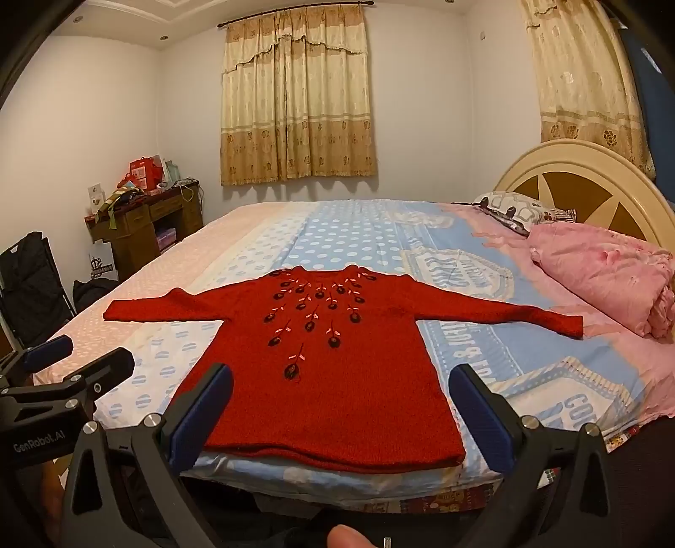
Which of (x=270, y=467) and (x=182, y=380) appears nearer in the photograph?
(x=270, y=467)

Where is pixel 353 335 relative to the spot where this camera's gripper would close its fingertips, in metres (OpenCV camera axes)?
(0.022, 0.035, 0.296)

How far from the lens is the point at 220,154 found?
2.38 metres

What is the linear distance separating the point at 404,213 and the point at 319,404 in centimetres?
109.4

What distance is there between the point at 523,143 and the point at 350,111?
1580mm

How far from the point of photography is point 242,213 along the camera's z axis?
1378 millimetres

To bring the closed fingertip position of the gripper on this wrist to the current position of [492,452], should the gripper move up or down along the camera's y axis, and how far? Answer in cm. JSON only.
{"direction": "down", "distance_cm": 2.1}

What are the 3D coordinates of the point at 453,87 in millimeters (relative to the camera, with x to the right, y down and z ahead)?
(1105, -1987, 1790)

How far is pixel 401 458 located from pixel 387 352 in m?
0.18

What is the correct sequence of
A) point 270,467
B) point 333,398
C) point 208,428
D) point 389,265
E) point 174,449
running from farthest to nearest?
point 389,265, point 333,398, point 270,467, point 208,428, point 174,449

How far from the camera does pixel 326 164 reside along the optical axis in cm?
232.5

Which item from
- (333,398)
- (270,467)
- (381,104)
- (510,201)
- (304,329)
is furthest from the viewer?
(381,104)

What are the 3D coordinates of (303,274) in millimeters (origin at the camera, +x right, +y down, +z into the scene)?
(-87, -42, 639)

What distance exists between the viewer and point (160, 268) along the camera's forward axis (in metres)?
0.74

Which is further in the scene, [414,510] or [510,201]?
[510,201]

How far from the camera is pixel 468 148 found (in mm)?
2059

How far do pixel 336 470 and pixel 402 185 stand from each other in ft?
8.30

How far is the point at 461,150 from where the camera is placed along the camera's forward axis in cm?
208.5

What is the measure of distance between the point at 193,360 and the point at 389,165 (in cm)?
242.9

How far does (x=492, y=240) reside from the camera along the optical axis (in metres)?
0.89

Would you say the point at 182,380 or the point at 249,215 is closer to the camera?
the point at 182,380

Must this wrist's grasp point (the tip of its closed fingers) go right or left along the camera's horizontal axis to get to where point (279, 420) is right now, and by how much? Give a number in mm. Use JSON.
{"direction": "left", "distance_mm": 71}

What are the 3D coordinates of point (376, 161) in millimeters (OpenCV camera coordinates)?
(350, -1248, 2283)

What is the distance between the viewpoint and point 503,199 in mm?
1135

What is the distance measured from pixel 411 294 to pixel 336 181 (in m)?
2.18

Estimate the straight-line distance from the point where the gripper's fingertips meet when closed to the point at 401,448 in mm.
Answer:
167

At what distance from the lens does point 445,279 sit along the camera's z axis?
61.5 centimetres
